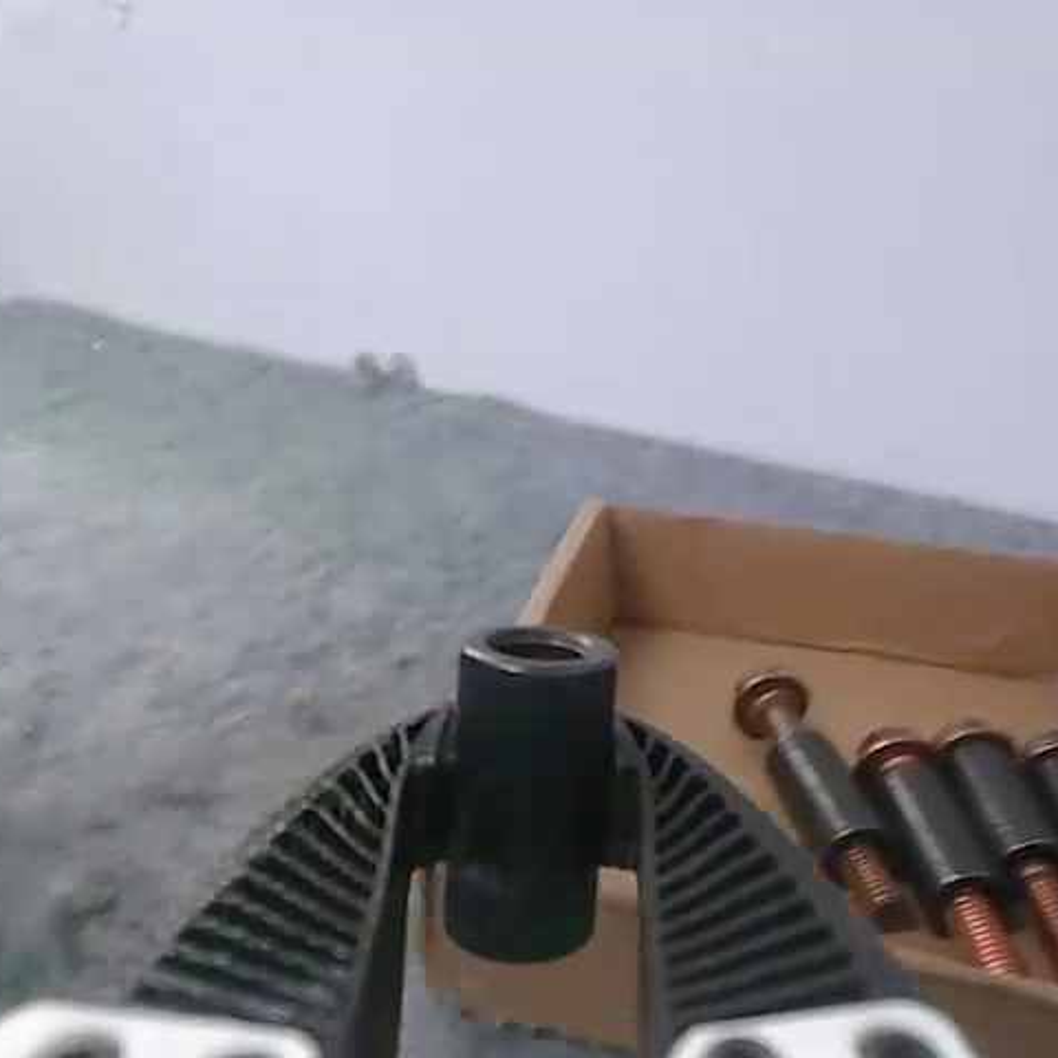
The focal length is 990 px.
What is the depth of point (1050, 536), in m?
0.392
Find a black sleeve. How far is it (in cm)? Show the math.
Position in the image: (534, 796)
Edges: (516, 959), (543, 629)
Size in the image = √((543 - 516)² + (959 - 629)²) = 331 px
Actual size ≈ 3.8 cm
Depth = focal length × actual size / size in the image = 990 × 3.8 / 331 = 11.4 cm
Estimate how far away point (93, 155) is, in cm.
55.8
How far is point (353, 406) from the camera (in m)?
0.483
